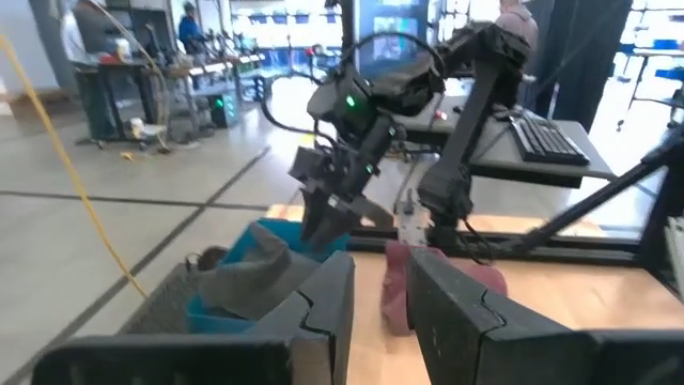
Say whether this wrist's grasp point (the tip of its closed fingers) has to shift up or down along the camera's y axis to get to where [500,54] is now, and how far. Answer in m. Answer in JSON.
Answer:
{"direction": "up", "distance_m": 0.248}

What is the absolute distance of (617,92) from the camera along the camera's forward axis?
4.46 metres

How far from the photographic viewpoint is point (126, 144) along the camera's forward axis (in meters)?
4.21

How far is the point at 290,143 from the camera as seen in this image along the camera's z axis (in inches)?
166.99

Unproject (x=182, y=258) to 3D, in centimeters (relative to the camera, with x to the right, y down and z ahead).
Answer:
(-99.8, 38.2, 211.2)

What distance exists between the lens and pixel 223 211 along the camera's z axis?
2665mm

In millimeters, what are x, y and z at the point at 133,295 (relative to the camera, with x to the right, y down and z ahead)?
(-1118, 526, 1809)

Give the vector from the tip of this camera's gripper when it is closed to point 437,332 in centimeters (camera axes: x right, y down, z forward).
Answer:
(1.1, 1.2, -3.0)

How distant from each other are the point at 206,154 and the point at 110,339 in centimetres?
420.5

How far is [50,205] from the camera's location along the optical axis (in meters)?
2.76

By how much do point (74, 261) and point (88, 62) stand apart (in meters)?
2.74

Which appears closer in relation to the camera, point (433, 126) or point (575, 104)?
point (433, 126)

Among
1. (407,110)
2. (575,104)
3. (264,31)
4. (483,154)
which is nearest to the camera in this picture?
(407,110)

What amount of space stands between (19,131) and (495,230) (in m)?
6.46

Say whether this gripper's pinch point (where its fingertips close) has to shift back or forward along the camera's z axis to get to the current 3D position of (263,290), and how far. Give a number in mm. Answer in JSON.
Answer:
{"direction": "forward", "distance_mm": 348}

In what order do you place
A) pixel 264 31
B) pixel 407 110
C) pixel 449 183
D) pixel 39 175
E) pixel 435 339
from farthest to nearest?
1. pixel 264 31
2. pixel 39 175
3. pixel 449 183
4. pixel 407 110
5. pixel 435 339

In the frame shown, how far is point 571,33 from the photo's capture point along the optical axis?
3.85m

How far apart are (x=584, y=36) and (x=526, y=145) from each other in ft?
12.39

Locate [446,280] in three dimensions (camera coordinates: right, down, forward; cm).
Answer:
(2.3, 2.0, 7.9)

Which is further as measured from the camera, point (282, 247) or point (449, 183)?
point (449, 183)

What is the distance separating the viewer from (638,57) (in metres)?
4.26

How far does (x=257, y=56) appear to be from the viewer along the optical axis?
5061 millimetres

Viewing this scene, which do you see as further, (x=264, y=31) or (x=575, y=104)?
(x=264, y=31)

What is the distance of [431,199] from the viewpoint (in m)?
0.62

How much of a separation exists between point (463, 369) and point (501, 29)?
60.0cm

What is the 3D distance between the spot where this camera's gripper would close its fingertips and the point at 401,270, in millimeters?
482

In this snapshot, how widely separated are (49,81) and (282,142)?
3.53 meters
